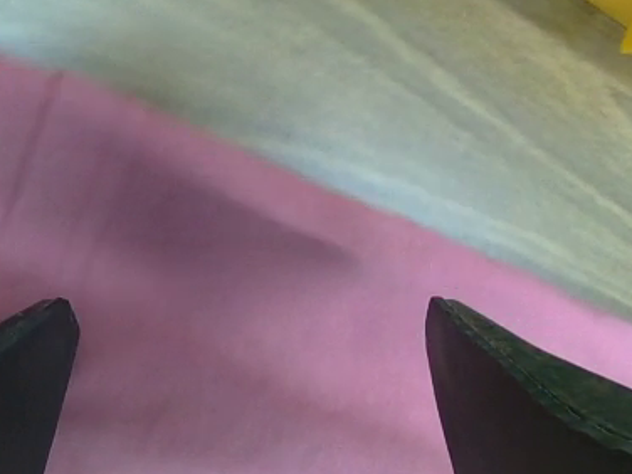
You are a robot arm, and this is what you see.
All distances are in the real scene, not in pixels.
Give me the direct distance from point column 387, row 464 to point column 167, row 217. No need to be exact. Say it as you would aloud.
Answer:
Four inches.
If you stretched a string from point column 289, row 236 straight to point column 563, row 81, how long would it be? No need to be exact. Say it as you would aloud.
Answer:
Four inches.
Which is farther out, point column 167, row 217 or point column 500, row 273?
Answer:
Point column 500, row 273.
What is the depth value of point column 185, row 342? No need to be exact. Say it as you would aloud.
Answer:
Seven inches.
How far away from the viewer does point column 563, row 81 sit? No need to be exact. Say it as you would aloud.
Answer:
Eight inches.
Report the point-to-point distance between point column 185, row 342 and point column 323, row 39. No need to be exact. Say it as you would aloud.
Answer:
Three inches.
